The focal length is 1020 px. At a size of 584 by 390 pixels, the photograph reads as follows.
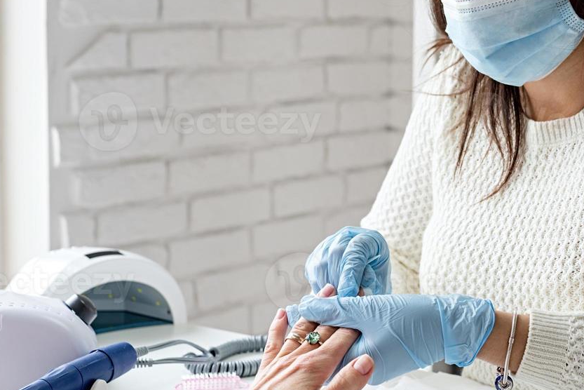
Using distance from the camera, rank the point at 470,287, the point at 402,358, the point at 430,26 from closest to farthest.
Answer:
the point at 402,358 → the point at 470,287 → the point at 430,26

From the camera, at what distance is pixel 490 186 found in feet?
4.68

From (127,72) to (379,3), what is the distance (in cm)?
85

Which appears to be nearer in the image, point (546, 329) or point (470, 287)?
point (546, 329)

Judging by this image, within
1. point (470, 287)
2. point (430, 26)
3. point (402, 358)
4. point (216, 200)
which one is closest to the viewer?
point (402, 358)

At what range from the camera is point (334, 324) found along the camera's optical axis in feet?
3.79

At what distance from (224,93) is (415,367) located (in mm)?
1253

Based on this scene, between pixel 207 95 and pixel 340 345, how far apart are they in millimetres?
1230

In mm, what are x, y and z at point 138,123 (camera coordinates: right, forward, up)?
(-320, 2133, 150)

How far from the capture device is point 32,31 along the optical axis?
1.97m

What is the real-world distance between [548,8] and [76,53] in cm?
105

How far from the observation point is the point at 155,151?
2.18 meters

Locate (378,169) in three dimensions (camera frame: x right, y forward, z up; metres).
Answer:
(0.24, 2.75, 0.07)

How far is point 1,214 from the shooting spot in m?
2.08

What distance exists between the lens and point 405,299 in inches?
45.4

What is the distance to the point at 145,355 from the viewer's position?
1378 mm

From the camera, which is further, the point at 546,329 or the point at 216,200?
the point at 216,200

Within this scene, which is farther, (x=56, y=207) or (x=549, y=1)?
(x=56, y=207)

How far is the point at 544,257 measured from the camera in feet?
4.30

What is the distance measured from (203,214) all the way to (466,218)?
0.98 metres

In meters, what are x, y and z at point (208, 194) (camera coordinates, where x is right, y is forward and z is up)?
(-0.19, 2.30, 0.00)

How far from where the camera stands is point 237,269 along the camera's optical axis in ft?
7.87

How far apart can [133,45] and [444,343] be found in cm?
118
